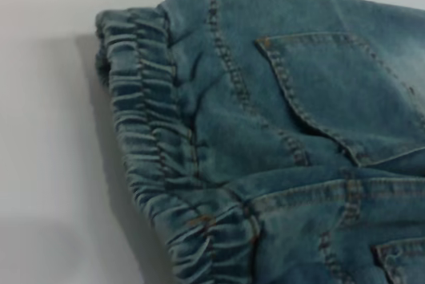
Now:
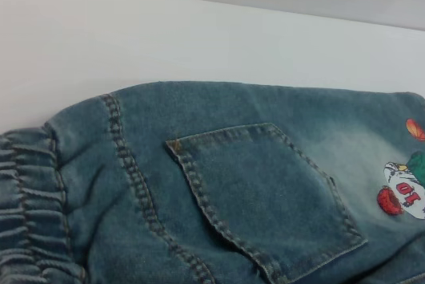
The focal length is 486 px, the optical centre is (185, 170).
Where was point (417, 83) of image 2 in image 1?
out of view
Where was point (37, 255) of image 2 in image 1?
[150, 117]
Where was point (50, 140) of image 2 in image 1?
[163, 20]
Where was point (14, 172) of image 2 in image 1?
[135, 44]
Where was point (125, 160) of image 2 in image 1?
[221, 50]
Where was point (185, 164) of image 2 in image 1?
[274, 60]
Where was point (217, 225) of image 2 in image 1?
[302, 115]
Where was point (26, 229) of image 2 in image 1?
[142, 94]
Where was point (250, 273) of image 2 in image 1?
[335, 152]
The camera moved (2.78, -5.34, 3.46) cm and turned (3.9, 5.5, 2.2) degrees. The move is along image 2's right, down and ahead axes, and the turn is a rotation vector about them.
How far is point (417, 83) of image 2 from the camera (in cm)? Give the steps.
Match in image 1: out of view, so can't triangulate
Estimated depth ≈ 61.3 cm
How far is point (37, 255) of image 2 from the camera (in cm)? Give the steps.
Match in image 1: (150, 117)
Lens distortion: small
With the camera's turn undone = (150, 117) rotated by (-3.9, -5.5, -2.2) degrees = (102, 152)
Shift in y = 152 − 255 = -103 px
Pixels from centre = 152 − 170 = -18 px
Depth = (focal length × move down − pixels from centre × move ahead) / shift = (486 × (-5.34) − (-18) × 3.46) / (-103) = (-2595.24 − (-62.28)) / (-103) = -2532.96 / (-103) = 24.6 cm
